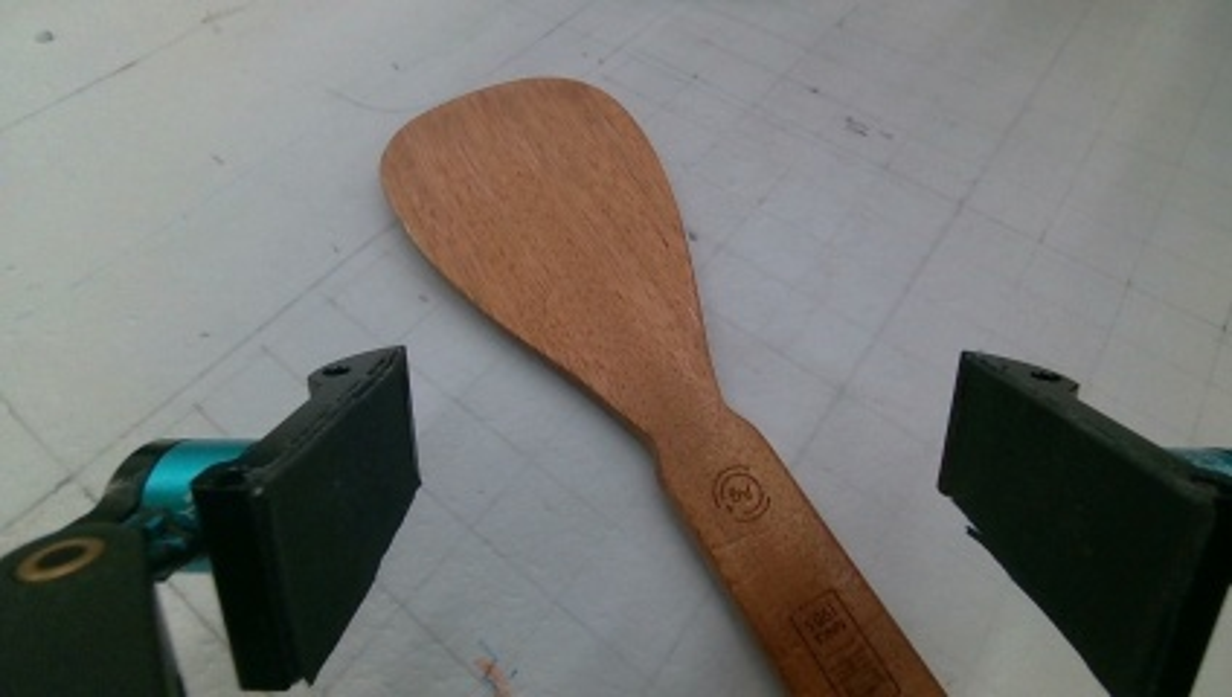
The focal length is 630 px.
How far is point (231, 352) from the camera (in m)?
0.156
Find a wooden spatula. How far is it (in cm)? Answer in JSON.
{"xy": [524, 178], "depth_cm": 17.9}
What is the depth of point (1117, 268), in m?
0.175
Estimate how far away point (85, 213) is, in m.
0.180
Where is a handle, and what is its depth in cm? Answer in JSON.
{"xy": [832, 637], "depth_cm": 11.7}
